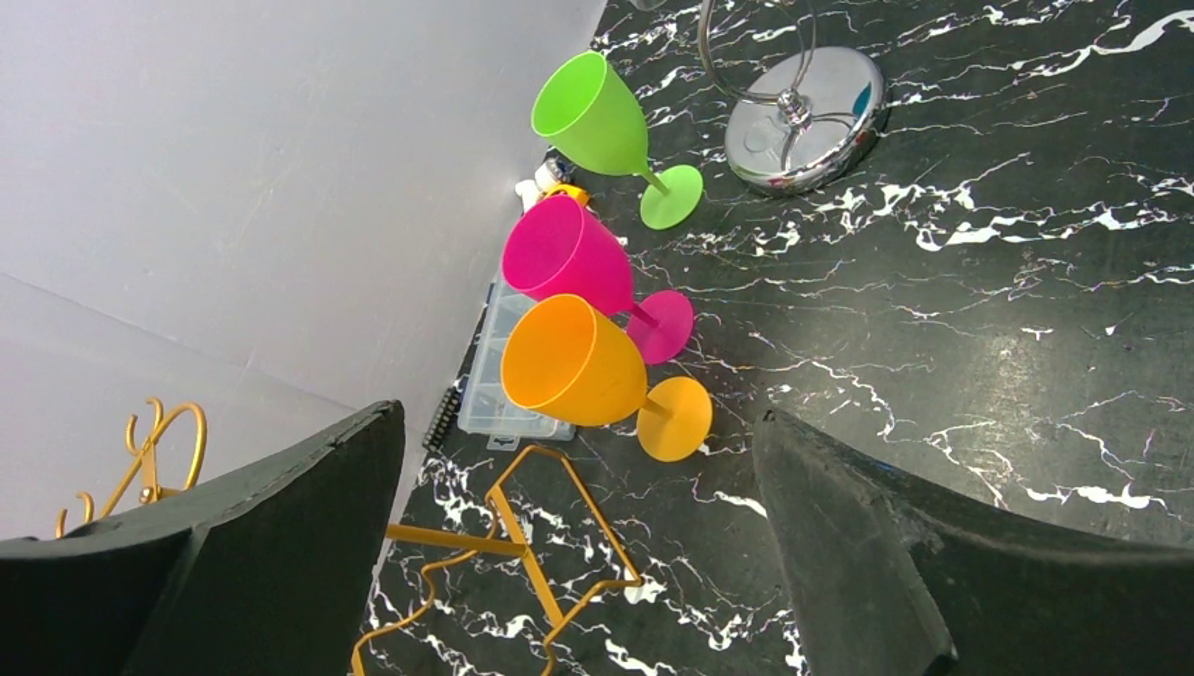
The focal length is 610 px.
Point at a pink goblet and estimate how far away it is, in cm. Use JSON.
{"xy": [582, 271], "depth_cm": 44.4}
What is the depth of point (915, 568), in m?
0.08
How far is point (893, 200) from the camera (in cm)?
47.3
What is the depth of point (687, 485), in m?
0.49
